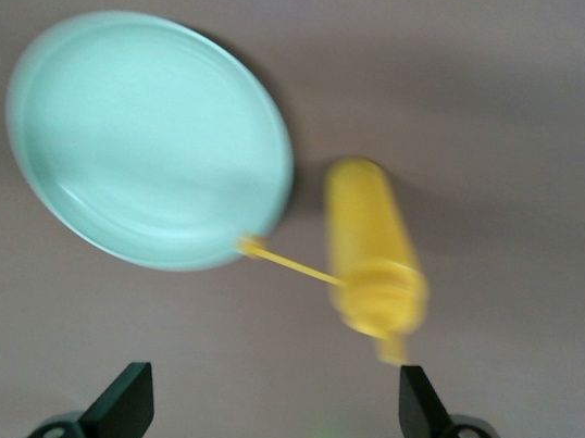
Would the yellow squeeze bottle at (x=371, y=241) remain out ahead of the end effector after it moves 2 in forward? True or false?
true
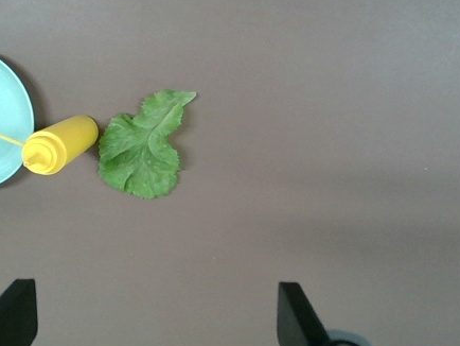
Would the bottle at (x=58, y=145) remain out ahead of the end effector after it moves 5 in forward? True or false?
true
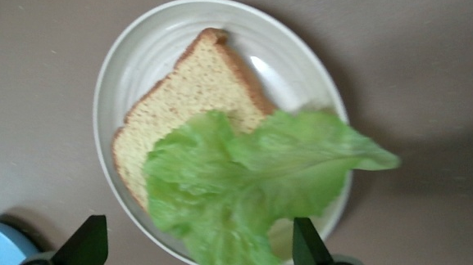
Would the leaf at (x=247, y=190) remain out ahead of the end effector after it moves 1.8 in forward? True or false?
false
